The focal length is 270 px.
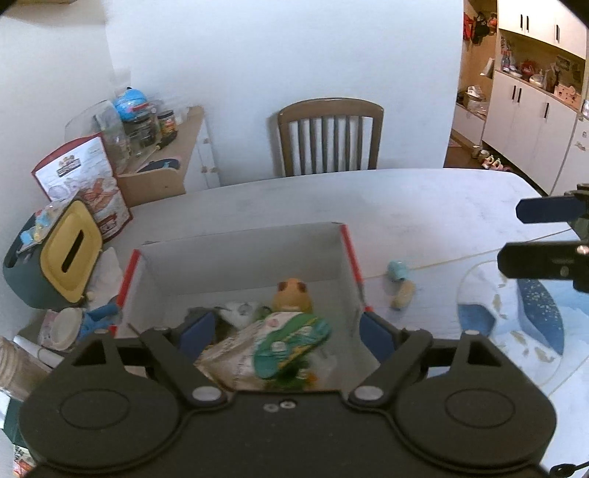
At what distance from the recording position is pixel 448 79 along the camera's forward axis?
92.9 centimetres

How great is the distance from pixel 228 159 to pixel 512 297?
42.23 inches

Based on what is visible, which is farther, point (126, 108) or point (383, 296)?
point (126, 108)

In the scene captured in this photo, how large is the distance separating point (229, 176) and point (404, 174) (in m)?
0.787

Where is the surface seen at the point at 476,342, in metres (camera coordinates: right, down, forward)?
(0.065, 0.032, 0.078)

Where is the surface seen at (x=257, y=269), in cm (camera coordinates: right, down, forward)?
(-4.3, 2.4, 36.3)

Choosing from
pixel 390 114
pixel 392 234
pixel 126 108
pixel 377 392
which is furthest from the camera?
pixel 390 114

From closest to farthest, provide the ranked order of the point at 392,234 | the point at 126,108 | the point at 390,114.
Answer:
the point at 392,234
the point at 126,108
the point at 390,114

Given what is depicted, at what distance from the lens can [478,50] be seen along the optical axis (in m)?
1.391

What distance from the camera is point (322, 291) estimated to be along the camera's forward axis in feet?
1.238

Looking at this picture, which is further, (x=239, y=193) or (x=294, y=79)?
(x=294, y=79)

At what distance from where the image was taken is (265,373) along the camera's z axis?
23.1cm

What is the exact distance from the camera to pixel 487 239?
1.341 feet

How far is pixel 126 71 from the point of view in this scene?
2.364 ft

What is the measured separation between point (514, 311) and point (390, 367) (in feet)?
1.255

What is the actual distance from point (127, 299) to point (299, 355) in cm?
19.9

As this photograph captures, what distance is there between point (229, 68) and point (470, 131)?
82.45 inches

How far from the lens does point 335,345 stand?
319 mm

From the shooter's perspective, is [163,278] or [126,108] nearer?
[163,278]

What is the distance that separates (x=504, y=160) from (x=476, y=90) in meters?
0.637

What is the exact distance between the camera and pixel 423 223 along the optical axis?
0.455 metres

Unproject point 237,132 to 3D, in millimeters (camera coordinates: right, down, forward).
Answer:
(-207, -463, 1022)

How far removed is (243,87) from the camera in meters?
0.894
